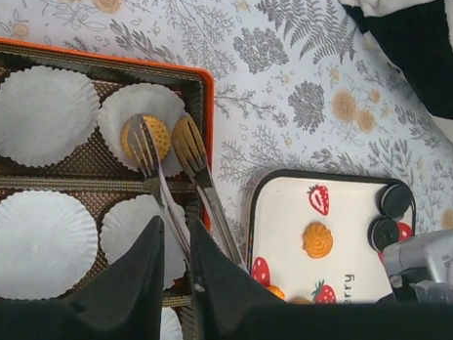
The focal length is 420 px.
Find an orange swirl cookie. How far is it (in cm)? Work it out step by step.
Pixel: (315, 234)
Endpoints: (317, 222), (317, 258)
Span in the image = 258 − 222 = 36 px
Real span ≈ 4.3 cm
Distance from the camera = focal length × real span / span in the image = 420 × 4.3 / 36 = 50.2 cm
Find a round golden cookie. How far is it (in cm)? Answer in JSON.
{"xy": [157, 128], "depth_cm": 39.7}
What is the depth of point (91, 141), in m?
0.380
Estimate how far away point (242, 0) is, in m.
0.469
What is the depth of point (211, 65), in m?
0.450
